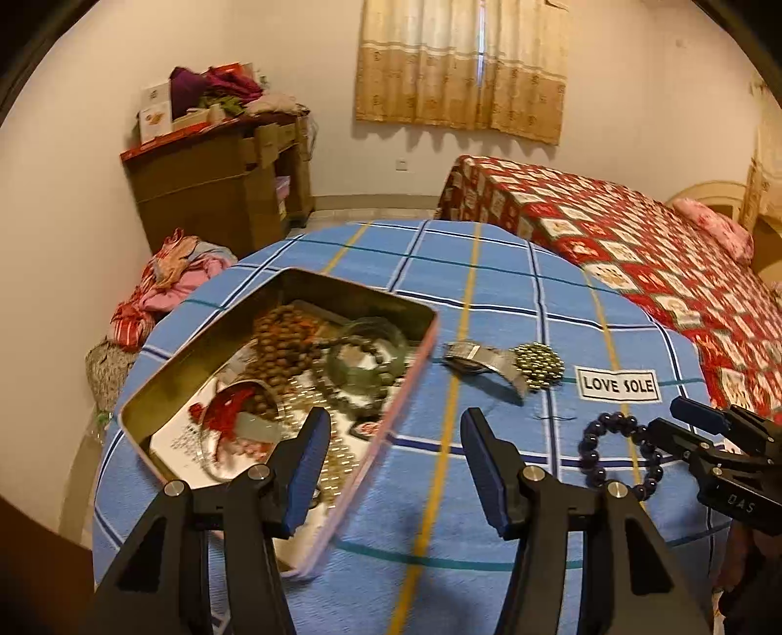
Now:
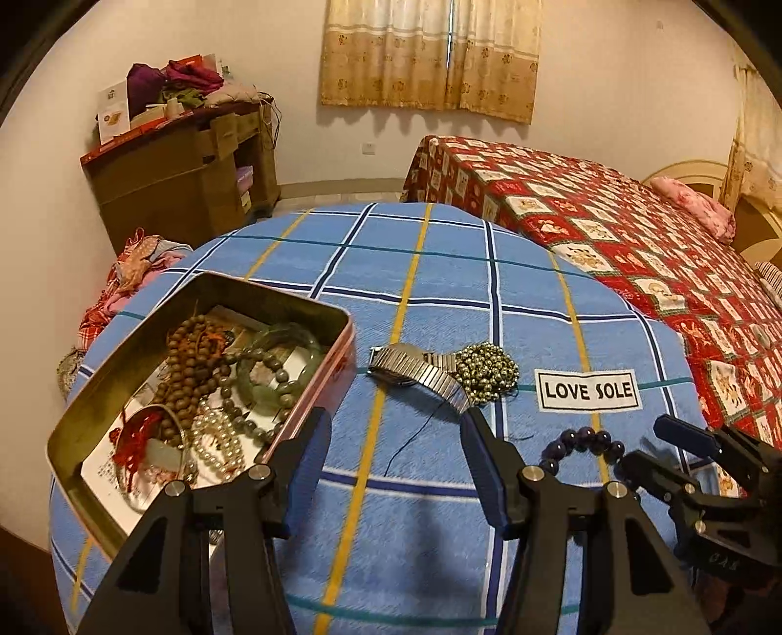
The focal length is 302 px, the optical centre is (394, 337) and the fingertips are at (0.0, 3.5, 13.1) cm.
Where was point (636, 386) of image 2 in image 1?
[657, 383]
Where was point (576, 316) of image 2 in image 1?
[607, 325]
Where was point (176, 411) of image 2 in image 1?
[272, 387]
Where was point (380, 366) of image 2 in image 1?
[457, 356]
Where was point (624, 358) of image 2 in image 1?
[647, 360]
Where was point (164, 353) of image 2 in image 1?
[244, 339]
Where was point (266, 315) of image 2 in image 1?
[347, 311]
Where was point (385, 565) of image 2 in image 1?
[469, 518]
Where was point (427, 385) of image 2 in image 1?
[497, 371]
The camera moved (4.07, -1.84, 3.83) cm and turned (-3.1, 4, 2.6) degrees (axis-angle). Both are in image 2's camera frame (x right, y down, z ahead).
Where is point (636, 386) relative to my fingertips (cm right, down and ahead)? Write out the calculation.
Match in image 1: (657, 383)
Lens distortion: large, but it mostly cancels out here
Without the rotation = (657, 383) rotated by (3.1, -4, -2.6) degrees = (622, 354)
Parallax in y = 354 − 386 = -32 px
Pixels from centre = 354 − 337 = 17 px
Depth = (focal length × move down − pixels from centre × move ahead) ÷ parallax = (302 × (-1.84) − 17 × 3.83) ÷ (-32) = (-555.68 − 65.11) ÷ (-32) = -620.79 ÷ (-32) = 19.4 cm
Right of the camera ≈ 20.8 cm
Down from the camera ≈ 4.2 cm
Offset = (right, down, depth) − fingertips = (20.8, 4.2, 19.4) − (0.0, 3.5, 13.1) = (20.8, 0.7, 6.3) cm
Would the fingertips close on that exact spot? no
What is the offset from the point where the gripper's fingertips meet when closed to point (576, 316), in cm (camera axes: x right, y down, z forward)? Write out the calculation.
Match in image 1: (607, 325)
Lens distortion: too large to triangulate
Depth by eye ≈ 24.3 cm
Right of the camera ≈ 16.9 cm
Down from the camera ≈ -1.9 cm
Offset = (right, down, depth) − fingertips = (16.9, -1.9, 24.3) − (0.0, 3.5, 13.1) = (16.9, -5.4, 11.2) cm
Would the fingertips close on that exact spot? no
